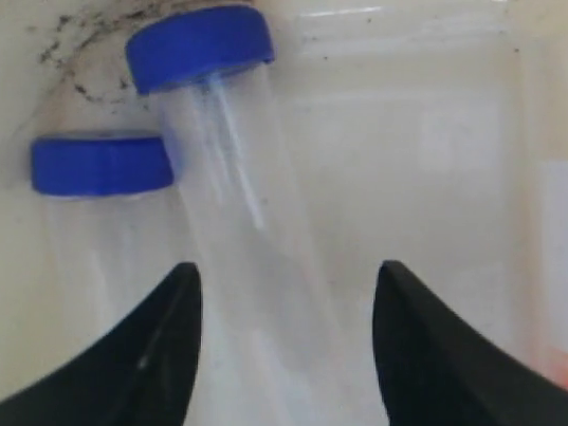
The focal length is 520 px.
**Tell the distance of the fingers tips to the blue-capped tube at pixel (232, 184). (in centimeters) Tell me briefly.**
The separation between the fingertips and the blue-capped tube at pixel (232, 184) measures 4.2 centimeters.

